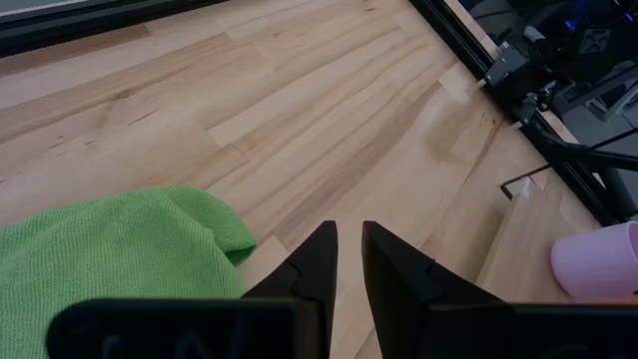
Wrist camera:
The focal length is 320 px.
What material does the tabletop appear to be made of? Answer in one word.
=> Wood
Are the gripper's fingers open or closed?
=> The gripper is nearly closed, with only a narrow gap between its fingertips.
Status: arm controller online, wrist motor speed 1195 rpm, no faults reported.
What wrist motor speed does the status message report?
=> The reported wrist motor speed is 1195 rpm.
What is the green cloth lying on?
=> The green cloth is lying on the table.
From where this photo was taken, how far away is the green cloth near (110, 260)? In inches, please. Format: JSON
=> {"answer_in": 8.2}
